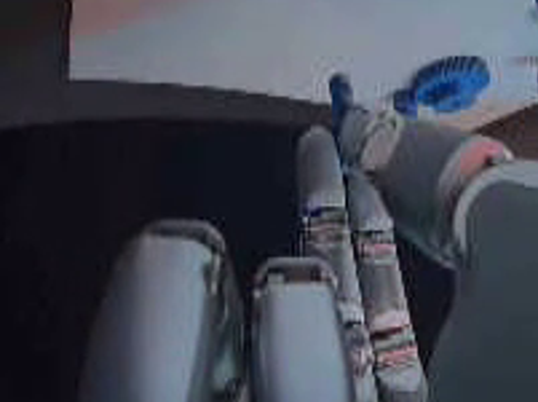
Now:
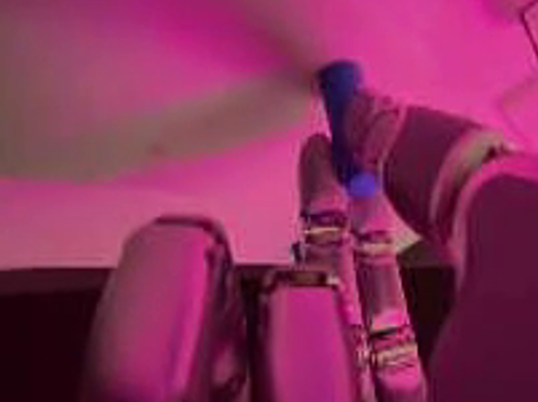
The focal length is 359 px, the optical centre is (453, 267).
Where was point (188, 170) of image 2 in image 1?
out of view
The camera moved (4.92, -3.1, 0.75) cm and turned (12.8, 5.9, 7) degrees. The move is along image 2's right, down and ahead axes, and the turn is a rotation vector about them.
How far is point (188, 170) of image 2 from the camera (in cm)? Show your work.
Match in image 1: out of view, so can't triangulate
Depth ≈ 13.6 cm
